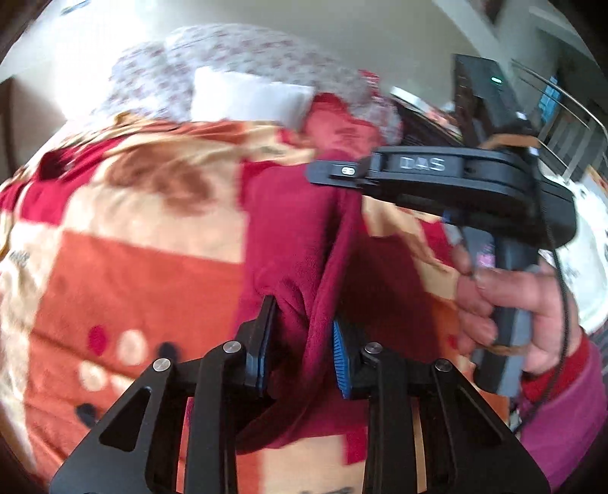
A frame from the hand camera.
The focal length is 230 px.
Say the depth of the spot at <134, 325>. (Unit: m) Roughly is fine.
0.19m
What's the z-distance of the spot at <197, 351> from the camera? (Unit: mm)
204mm
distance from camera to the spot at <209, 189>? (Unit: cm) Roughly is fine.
36cm
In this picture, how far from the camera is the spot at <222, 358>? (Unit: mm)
70mm
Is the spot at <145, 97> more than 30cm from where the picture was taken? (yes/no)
yes
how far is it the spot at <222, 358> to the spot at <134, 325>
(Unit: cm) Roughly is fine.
20cm
